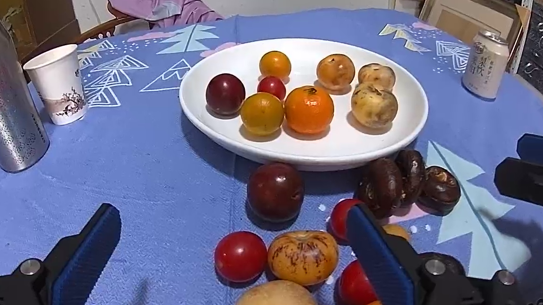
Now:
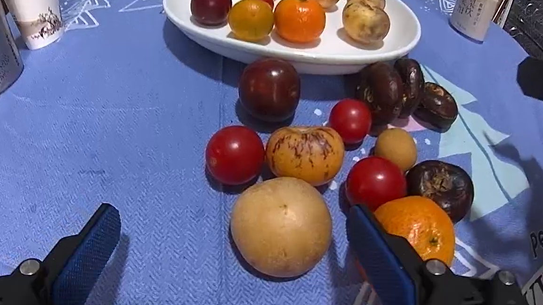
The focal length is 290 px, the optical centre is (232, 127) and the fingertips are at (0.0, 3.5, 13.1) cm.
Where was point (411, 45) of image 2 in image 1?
[415, 133]
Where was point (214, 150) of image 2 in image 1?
[221, 253]
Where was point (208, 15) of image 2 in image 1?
[222, 106]
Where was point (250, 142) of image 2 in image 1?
[253, 247]
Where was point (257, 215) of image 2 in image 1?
out of view
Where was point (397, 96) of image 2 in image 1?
[395, 195]
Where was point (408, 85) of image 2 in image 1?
[408, 180]
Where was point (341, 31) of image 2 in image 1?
[350, 116]
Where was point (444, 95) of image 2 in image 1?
[447, 179]
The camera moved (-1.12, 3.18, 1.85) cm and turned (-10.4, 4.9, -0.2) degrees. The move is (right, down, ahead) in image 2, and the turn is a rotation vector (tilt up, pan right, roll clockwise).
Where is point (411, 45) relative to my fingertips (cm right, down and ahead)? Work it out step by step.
In image 1: (415, 133)
Lens distortion: too large to triangulate
Depth by eye ≈ 18.9 cm
Right of the camera ≈ 14.0 cm
Down from the camera ≈ -6.4 cm
From the fingertips = (right, down, depth) - fingertips = (14.0, -6.4, 18.9) - (0.0, 3.5, 13.1) = (14.0, -9.9, 5.8) cm
Between the fingers? no
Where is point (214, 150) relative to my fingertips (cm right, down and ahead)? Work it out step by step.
In image 1: (221, 253)
Lens distortion: too large to triangulate
Depth by eye ≈ 14.3 cm
Right of the camera = (x - centre x) * depth / focal length = (214 - 232) * 14.3 / 290 = -0.9 cm
Down from the camera = (y - centre y) * depth / focal length = (150 - 127) * 14.3 / 290 = 1.1 cm
From the fingertips = (right, down, depth) - fingertips = (-0.9, 1.1, 14.3) - (0.0, 3.5, 13.1) = (-0.9, -2.4, 1.2) cm
Between the fingers? no
